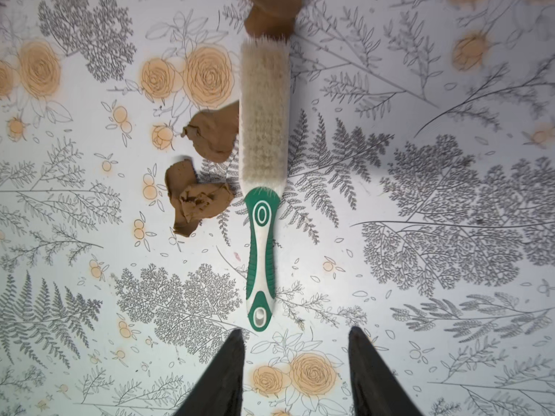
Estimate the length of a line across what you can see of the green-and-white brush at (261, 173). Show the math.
Real span ≈ 20.5 cm
Opposite edges: (256, 331), (266, 38)
Apparent span = √((266 - 256)² + (331 - 38)²) = 293 px
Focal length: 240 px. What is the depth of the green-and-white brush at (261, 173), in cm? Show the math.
Distance = focal length · real span / apparent span = 240 · 20.5 / 293 = 16.8 cm
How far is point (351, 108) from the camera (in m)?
0.168
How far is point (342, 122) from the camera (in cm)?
17.0
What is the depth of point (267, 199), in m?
0.174
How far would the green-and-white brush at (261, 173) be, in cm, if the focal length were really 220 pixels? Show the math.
Distance = focal length · real span / apparent span = 220 · 20.5 / 293 = 15.4 cm
